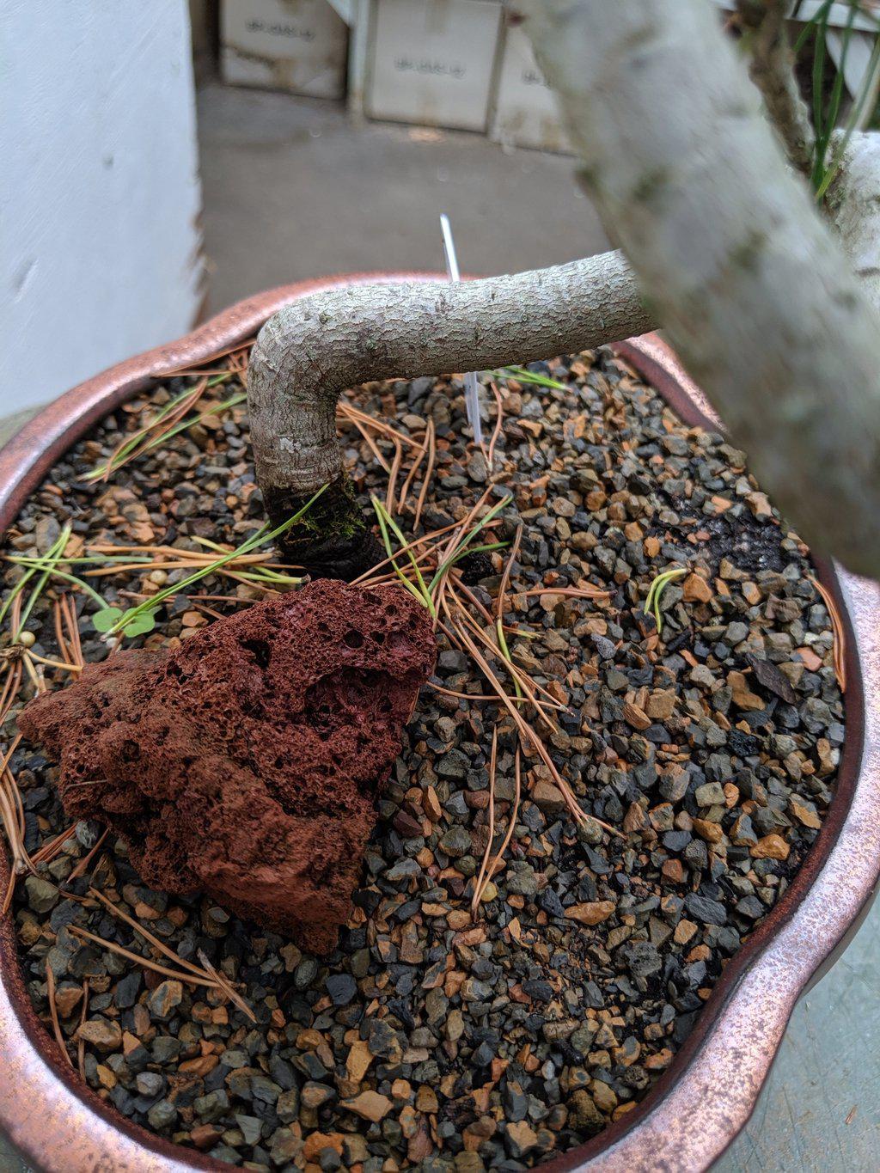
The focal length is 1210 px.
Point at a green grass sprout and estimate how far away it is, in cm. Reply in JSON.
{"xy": [208, 569], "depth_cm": 37.7}
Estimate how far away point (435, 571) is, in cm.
39.2
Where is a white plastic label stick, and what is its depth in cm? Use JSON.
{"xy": [471, 375], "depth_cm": 40.6}
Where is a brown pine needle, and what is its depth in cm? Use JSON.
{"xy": [532, 736], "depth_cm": 36.6}
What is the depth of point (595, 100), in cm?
22.2
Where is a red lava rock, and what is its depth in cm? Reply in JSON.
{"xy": [247, 748], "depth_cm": 31.4}
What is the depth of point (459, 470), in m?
0.420
